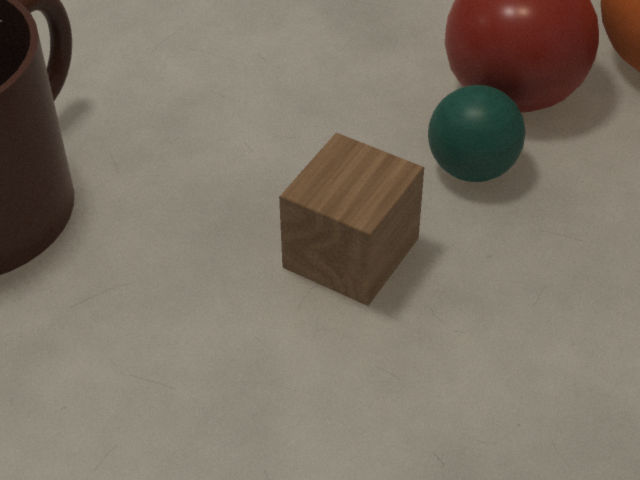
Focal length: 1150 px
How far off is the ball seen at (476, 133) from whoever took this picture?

491 millimeters.

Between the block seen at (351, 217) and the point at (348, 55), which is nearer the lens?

The block seen at (351, 217).

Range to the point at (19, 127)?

448 millimeters.

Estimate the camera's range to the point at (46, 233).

491 millimeters.

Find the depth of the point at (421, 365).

452 millimeters.

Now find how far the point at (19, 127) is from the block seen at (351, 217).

133 millimeters.

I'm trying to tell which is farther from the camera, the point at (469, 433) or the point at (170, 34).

The point at (170, 34).

